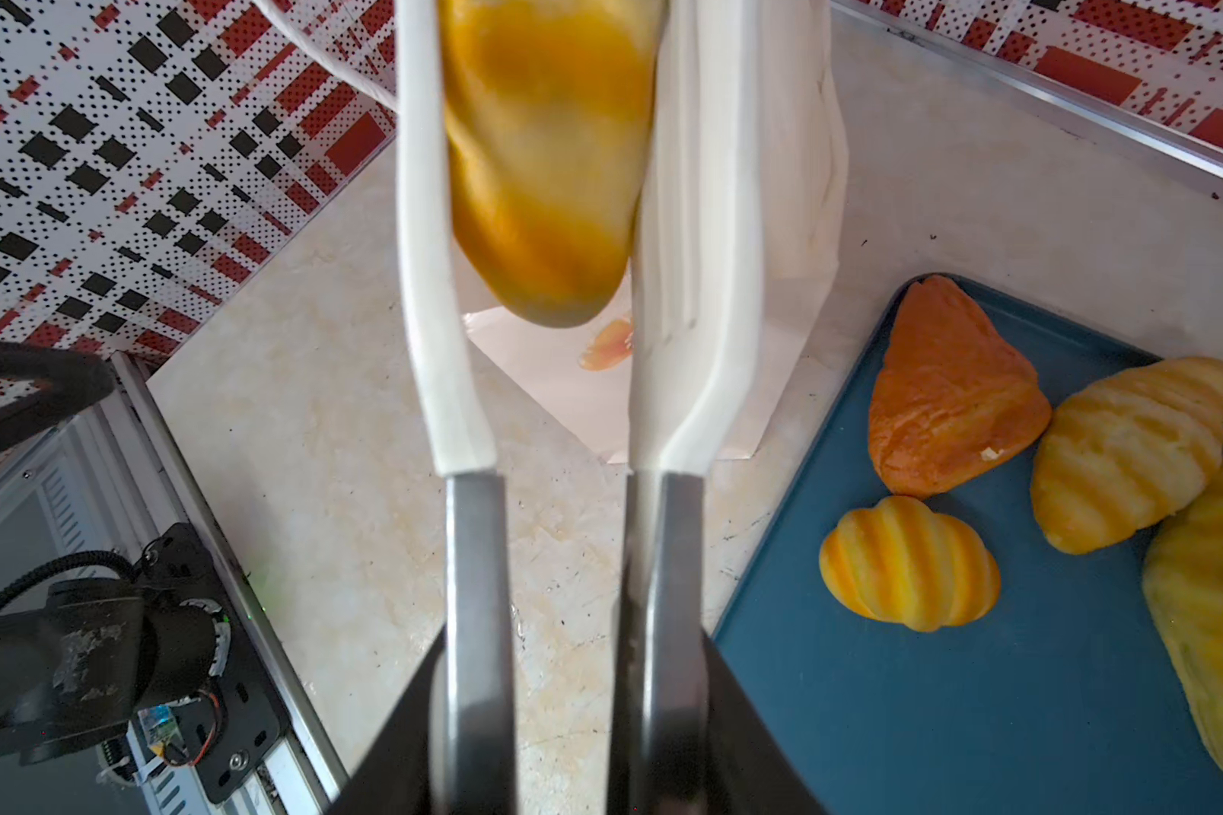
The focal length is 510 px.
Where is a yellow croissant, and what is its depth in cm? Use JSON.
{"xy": [909, 567], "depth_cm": 28.3}
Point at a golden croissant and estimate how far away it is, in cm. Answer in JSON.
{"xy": [1127, 460], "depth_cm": 28.1}
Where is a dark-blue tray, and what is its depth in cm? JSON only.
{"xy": [1026, 710], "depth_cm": 28.8}
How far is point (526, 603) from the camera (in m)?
0.375
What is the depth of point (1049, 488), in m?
0.302
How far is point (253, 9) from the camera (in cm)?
45.9
